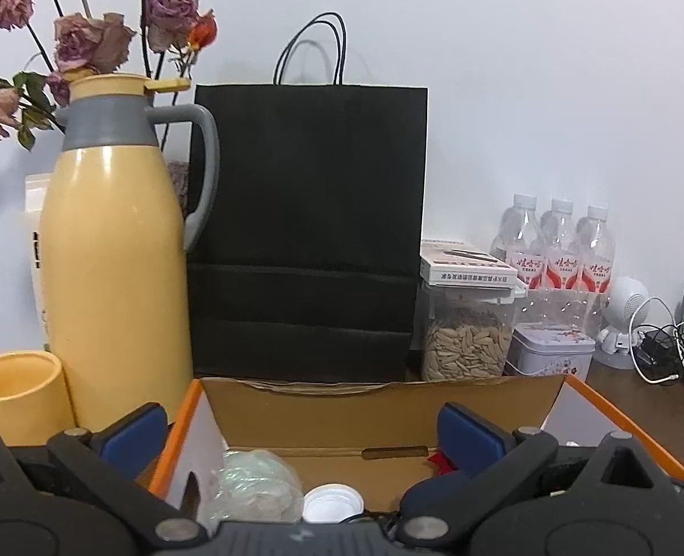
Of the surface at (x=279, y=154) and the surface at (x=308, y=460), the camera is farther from the surface at (x=279, y=154).
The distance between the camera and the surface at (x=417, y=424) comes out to 13.3 in.
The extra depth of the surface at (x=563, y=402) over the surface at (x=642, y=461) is 10.6 in.
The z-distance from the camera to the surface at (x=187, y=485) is 8.5 in.
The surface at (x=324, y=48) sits 19.7 in from the camera.
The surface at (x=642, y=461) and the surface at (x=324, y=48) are 21.9 in apart.
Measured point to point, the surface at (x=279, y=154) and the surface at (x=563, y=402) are 14.7 in apart.
